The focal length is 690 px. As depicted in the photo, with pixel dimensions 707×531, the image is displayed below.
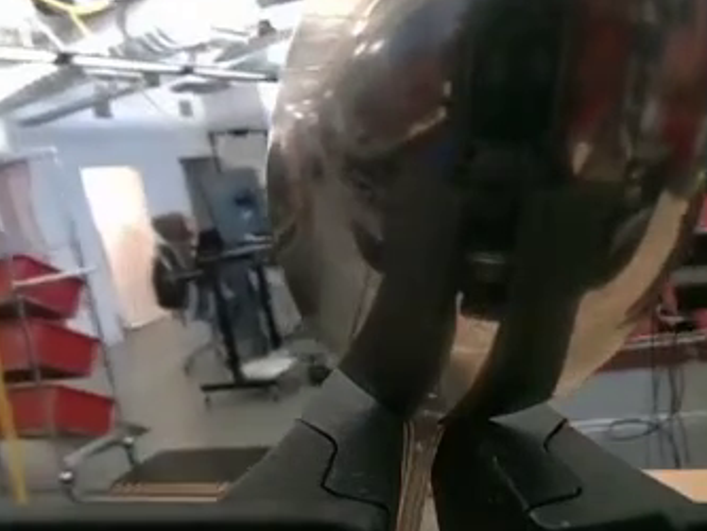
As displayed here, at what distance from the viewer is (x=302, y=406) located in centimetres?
390.4

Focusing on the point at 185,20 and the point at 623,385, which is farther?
the point at 185,20

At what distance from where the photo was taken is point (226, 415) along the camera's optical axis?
4015mm

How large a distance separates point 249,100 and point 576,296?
16.634 ft

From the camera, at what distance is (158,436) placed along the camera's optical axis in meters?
3.869

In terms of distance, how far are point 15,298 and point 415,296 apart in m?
3.522

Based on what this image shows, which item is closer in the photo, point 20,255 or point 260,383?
point 20,255

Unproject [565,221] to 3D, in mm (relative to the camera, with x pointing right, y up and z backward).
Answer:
(21, 4, -68)

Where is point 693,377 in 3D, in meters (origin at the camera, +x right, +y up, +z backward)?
(1.239, -0.406, -2.502)

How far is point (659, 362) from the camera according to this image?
244.4 cm

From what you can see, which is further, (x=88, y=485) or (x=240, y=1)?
(x=240, y=1)

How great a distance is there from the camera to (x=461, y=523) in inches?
3.02

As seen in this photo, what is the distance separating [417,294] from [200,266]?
4.288m

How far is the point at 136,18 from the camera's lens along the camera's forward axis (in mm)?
4438

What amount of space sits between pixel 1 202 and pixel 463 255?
3.799 m

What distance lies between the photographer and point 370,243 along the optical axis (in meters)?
0.073

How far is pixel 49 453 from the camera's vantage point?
3435 millimetres

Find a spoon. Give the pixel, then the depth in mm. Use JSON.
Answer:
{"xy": [502, 136], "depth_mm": 66}
